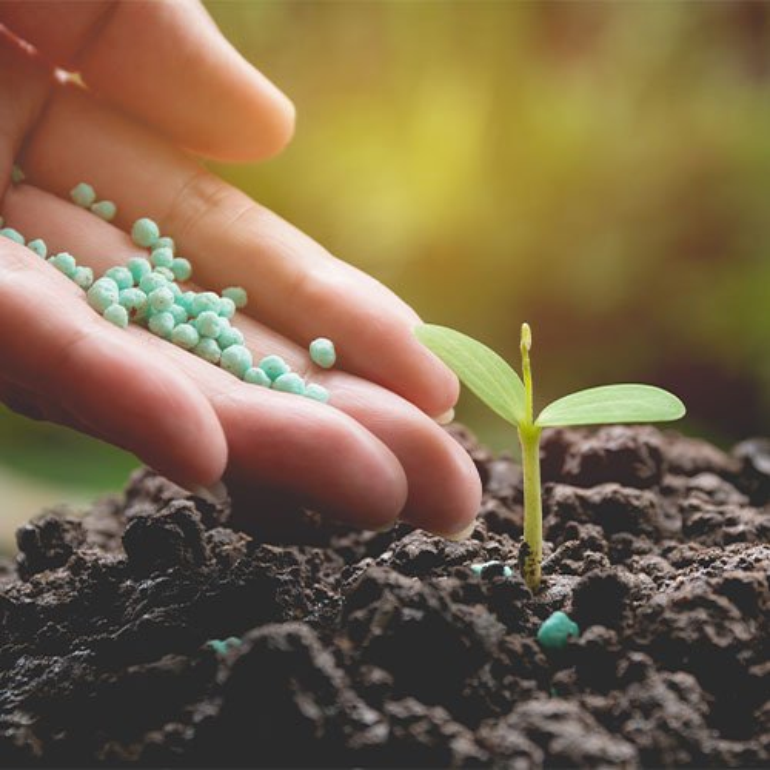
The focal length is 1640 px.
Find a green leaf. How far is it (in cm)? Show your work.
Location: (612, 407)
Endpoints: (538, 416), (681, 402)
Size in pixels = sqrt((681 - 538)^2 + (416 - 402)^2) = 144 px
Actual size: about 2.1 cm
Depth = focal length * actual size / size in pixels = 1640 * 2.1 / 144 = 23.9 cm
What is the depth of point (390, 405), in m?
0.252
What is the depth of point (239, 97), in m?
0.310
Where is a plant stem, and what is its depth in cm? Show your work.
Location: (532, 475)
Endpoints: (525, 324), (535, 589)
Size in pixels = sqrt((535 - 525)^2 + (589 - 324)^2) = 265 px
Actual size: about 4.0 cm
Depth = focal length * actual size / size in pixels = 1640 * 4.0 / 265 = 24.8 cm
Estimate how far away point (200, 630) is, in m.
0.245
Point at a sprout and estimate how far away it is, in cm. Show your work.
Location: (553, 416)
Endpoints: (418, 327), (676, 419)
Size in pixels = sqrt((676 - 418)^2 + (419 - 327)^2) = 274 px
Actual size: about 4.1 cm
Depth = focal length * actual size / size in pixels = 1640 * 4.1 / 274 = 24.5 cm
